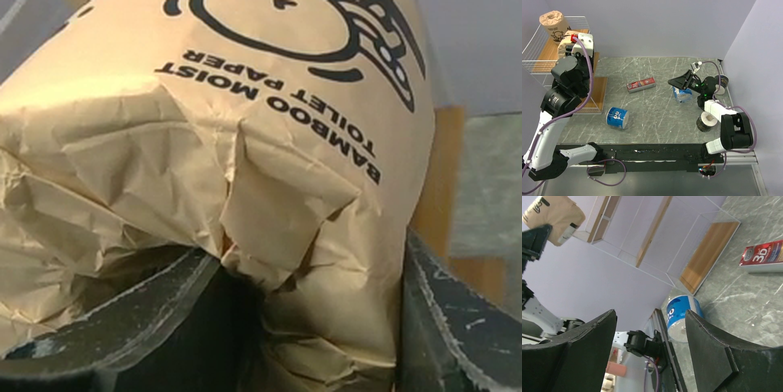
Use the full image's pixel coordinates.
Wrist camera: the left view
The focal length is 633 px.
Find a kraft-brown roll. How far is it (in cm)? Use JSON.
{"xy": [205, 139], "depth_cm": 10.1}
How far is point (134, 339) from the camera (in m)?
0.08
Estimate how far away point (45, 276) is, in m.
0.12
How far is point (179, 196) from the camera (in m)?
0.11
